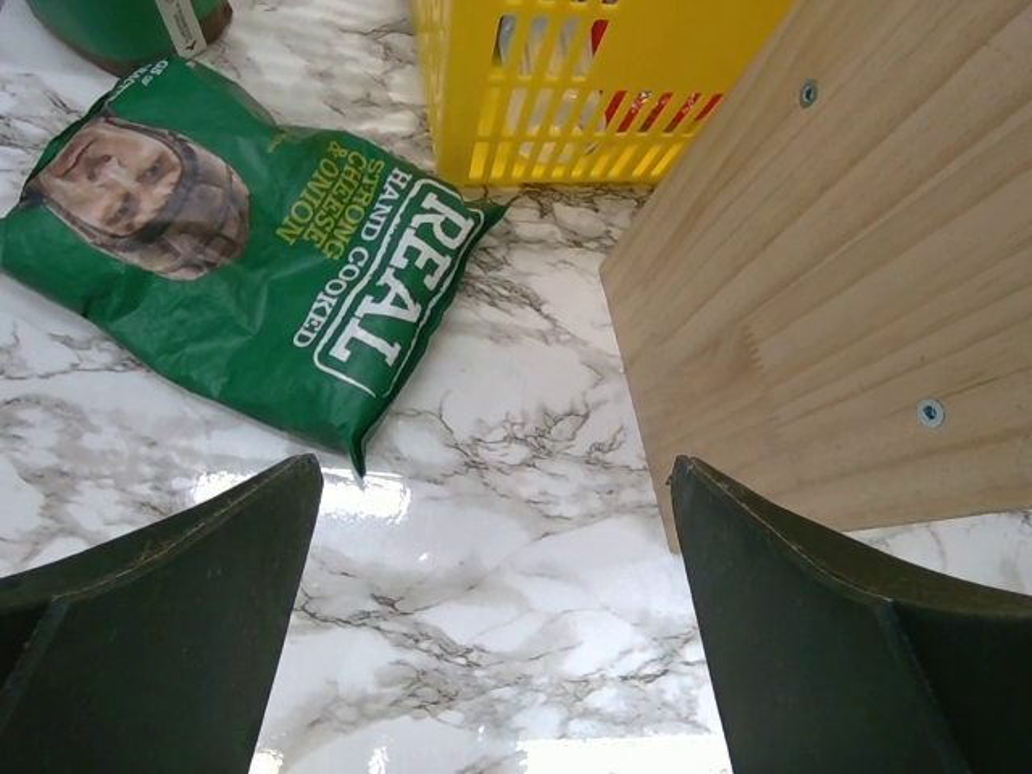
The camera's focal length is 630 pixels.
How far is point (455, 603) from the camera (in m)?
0.35
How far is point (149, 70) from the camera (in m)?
0.34
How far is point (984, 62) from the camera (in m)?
0.18
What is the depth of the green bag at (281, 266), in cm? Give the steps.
Physical size ≈ 21.7 cm
Opposite edges: (45, 150), (428, 339)
Apparent size = sqrt((428 - 45)^2 + (339 - 150)^2) = 427 px
Distance = focal length * physical size / apparent size = 630 * 21.7 / 427 = 32.0 cm
